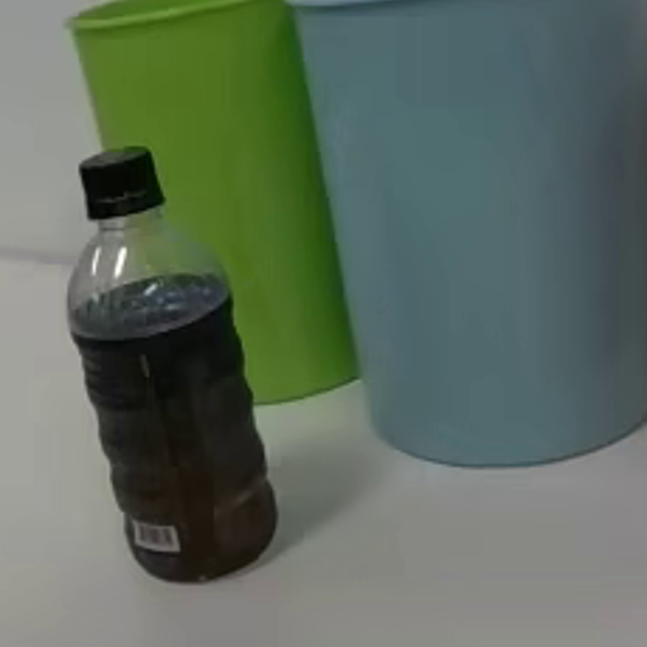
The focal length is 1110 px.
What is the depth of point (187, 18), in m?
0.532
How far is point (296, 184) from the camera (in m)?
0.576
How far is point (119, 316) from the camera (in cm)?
43.5
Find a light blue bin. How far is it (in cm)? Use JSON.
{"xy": [490, 195], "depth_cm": 46.3}
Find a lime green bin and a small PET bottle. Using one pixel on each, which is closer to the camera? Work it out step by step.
Lime green bin: at (215, 167), depth ≈ 56.6 cm
Small PET bottle: at (170, 386), depth ≈ 44.2 cm
Depths: 44.2 < 56.6
Closer: small PET bottle
